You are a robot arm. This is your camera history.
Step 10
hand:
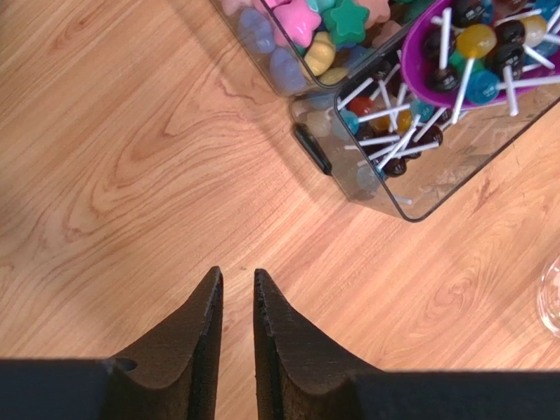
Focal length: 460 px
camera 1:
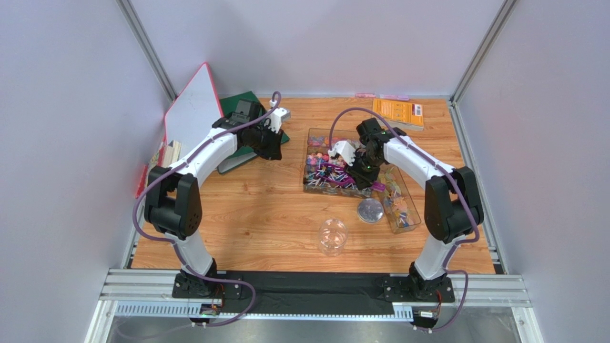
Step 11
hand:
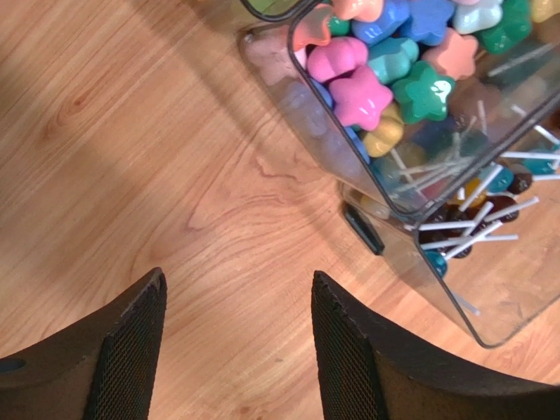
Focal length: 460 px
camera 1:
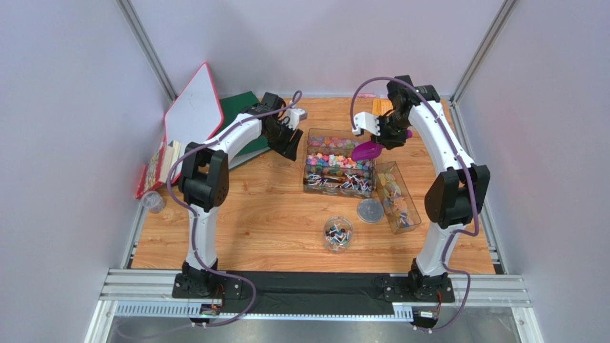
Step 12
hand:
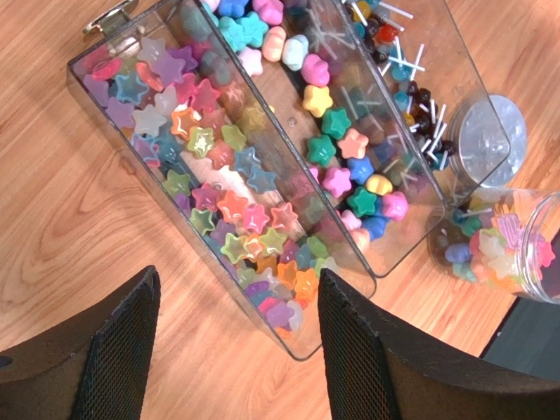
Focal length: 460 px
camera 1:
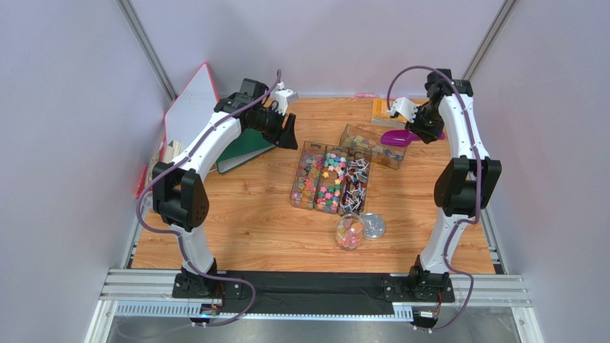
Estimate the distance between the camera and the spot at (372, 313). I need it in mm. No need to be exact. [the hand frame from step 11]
108 millimeters

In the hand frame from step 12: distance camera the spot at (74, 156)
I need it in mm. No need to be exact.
281 millimeters

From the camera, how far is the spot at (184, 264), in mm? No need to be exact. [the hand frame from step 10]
259 millimeters

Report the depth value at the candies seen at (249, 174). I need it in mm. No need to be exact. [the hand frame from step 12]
326 millimeters

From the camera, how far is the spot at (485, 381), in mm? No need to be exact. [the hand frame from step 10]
35 millimeters

